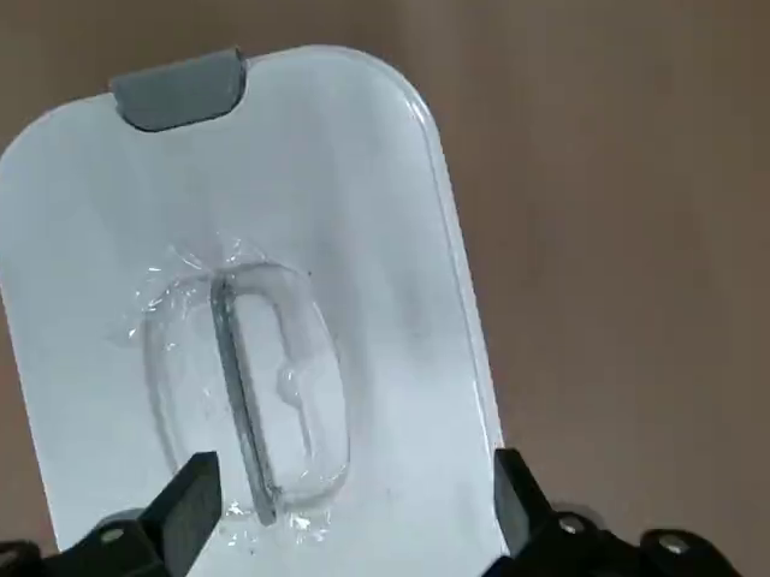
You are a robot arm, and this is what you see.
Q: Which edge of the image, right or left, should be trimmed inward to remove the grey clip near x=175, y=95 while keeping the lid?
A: Left.
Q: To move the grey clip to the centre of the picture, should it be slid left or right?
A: Right.
